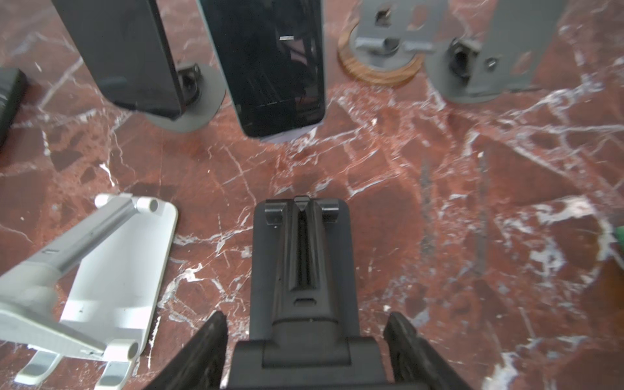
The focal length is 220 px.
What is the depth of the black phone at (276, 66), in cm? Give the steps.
True size ≈ 6.9 cm
Endpoints: (221, 69), (323, 65)
Apparent size = sqrt((323 - 221)^2 + (69 - 65)^2) = 102 px
Distance from the camera = focal length * true size / apparent size = 220 * 6.9 / 102 = 14.9 cm
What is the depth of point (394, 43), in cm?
20.5
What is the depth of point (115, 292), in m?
0.169
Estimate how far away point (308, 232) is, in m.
0.119
